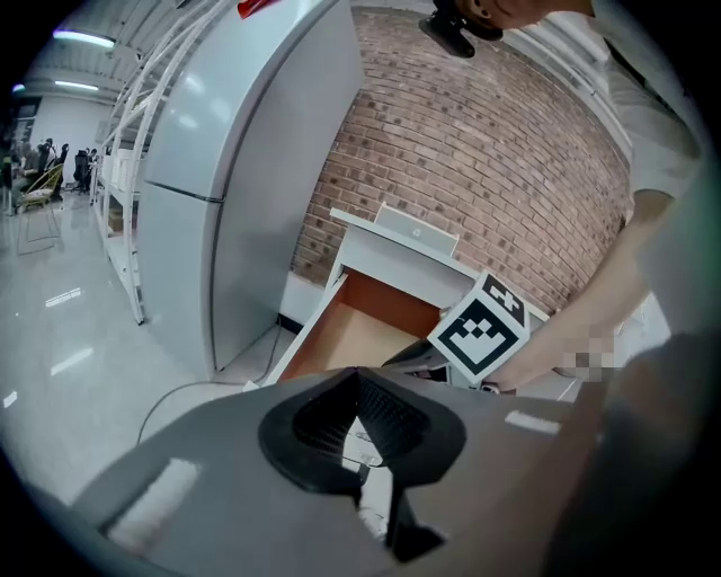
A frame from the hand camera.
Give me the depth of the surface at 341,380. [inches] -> 3.6
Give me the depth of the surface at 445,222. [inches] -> 29.7
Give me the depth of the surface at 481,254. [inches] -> 29.9
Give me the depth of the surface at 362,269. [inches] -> 12.9
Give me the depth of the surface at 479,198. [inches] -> 27.1
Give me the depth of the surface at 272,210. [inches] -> 21.2
